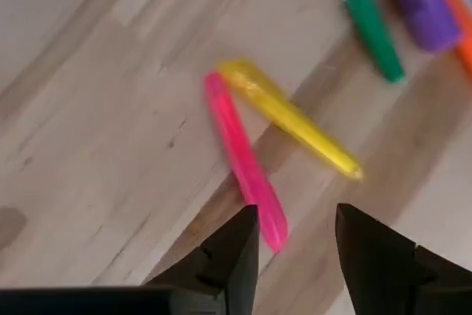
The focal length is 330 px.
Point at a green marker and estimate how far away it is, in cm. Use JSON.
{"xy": [372, 31], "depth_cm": 15.7}
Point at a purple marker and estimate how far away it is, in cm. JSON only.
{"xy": [424, 17], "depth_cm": 15.6}
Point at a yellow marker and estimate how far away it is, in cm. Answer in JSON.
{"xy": [288, 120], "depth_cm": 15.5}
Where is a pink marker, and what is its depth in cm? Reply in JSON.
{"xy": [243, 161], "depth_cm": 15.4}
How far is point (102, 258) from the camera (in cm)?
15.2
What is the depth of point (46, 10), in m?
0.138
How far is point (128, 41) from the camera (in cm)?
14.5
